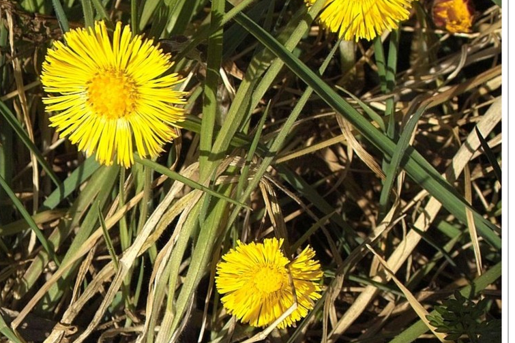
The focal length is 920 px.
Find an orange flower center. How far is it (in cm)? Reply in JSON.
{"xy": [112, 94], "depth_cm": 19.0}
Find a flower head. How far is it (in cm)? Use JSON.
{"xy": [111, 93], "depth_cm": 19.0}
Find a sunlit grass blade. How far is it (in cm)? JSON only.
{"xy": [365, 127], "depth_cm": 21.4}
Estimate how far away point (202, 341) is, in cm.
23.4
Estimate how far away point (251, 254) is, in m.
0.209
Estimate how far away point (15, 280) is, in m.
0.239
